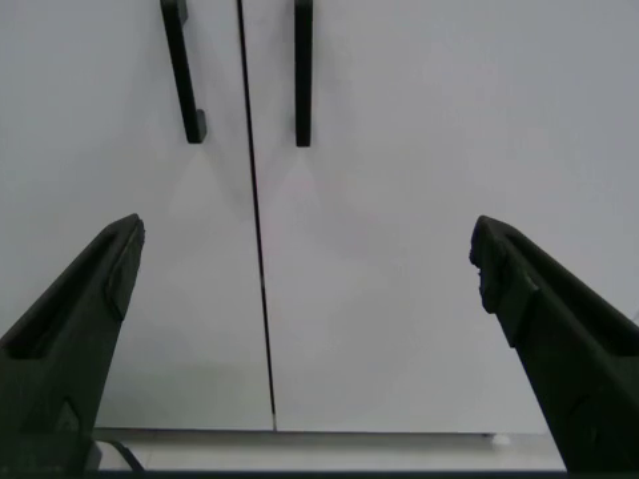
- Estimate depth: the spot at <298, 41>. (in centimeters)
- From the lens, the spot at <298, 41> is about 26 centimeters away.
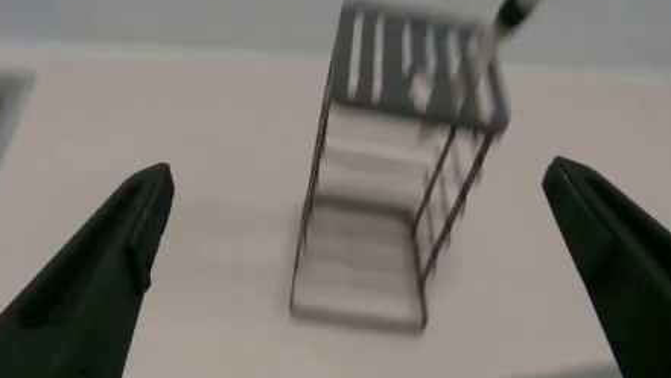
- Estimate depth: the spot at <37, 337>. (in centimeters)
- From the lens, the spot at <37, 337> is about 7 centimeters away.
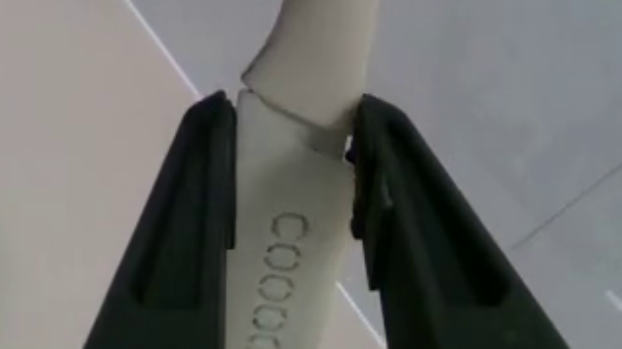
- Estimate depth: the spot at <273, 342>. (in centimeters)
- From the lens, the spot at <273, 342> is about 14 centimeters away.
